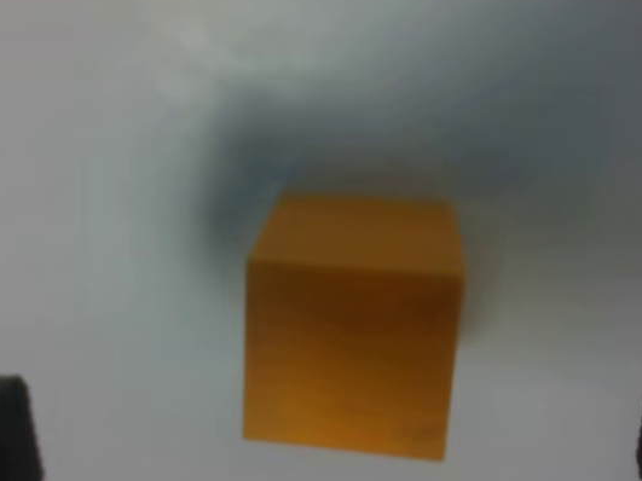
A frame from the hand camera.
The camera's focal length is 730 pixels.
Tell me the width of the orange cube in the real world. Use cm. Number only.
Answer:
4.0
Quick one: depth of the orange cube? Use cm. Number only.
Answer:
13.7
